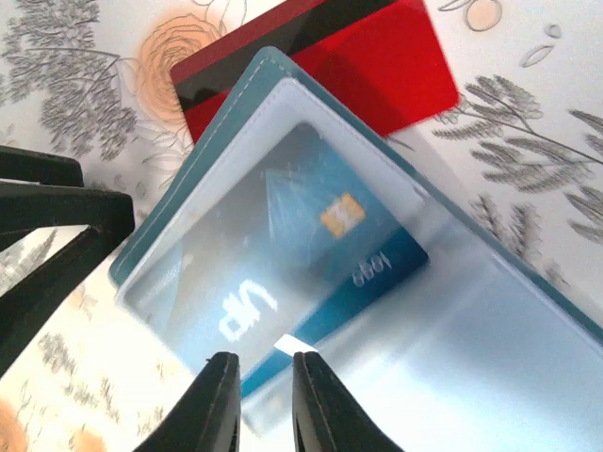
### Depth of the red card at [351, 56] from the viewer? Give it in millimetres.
128 millimetres.

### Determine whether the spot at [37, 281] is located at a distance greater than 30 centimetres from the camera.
No.

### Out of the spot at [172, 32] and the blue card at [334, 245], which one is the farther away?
The spot at [172, 32].

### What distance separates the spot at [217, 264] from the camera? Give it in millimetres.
126 millimetres.

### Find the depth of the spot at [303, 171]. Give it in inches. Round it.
5 inches.

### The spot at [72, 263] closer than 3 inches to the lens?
No.

